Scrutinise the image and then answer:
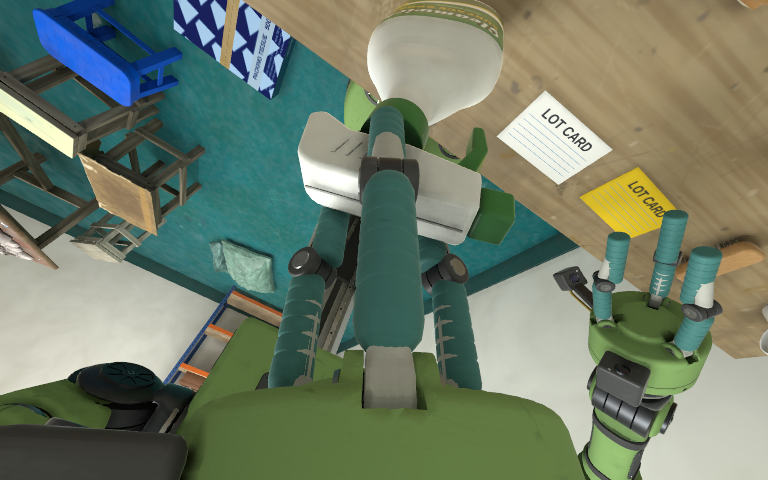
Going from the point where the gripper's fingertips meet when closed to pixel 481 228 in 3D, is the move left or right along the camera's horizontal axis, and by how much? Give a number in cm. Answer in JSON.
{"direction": "right", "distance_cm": 3.8}

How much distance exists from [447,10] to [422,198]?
0.197 m

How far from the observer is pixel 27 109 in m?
1.112

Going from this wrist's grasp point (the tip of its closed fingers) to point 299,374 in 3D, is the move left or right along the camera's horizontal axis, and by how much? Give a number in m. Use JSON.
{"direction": "left", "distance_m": 0.025}

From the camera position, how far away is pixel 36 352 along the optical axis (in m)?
2.639

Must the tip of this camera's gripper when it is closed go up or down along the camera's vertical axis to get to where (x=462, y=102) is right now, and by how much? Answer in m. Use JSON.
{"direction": "up", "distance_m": 0.068}

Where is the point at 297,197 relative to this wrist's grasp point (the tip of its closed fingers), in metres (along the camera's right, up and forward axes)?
(-0.572, 0.256, 1.704)

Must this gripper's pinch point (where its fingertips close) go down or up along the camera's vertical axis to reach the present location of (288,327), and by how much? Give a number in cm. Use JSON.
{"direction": "down", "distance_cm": 5.5}

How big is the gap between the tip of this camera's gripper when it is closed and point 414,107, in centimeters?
4.3

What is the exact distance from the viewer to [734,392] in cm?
71.3

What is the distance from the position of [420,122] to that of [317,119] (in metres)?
0.049

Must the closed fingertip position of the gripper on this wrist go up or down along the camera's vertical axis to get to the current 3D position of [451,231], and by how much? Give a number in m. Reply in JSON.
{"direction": "down", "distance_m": 0.022}

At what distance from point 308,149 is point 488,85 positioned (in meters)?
0.158

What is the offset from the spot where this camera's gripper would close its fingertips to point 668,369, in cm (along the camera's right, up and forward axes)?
(23.7, -13.3, 10.2)

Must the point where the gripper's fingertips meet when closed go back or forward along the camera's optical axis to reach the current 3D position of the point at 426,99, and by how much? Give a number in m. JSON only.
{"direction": "forward", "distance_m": 0.026}

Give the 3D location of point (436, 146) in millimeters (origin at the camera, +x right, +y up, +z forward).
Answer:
(197, 351, 1040)

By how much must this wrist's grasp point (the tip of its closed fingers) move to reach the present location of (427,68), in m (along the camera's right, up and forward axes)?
(0.026, 0.074, 0.032)

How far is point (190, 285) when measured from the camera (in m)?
3.491

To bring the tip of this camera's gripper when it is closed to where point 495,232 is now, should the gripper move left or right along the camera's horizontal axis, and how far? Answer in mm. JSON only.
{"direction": "right", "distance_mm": 43}

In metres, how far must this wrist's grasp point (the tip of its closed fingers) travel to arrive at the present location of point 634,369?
0.278
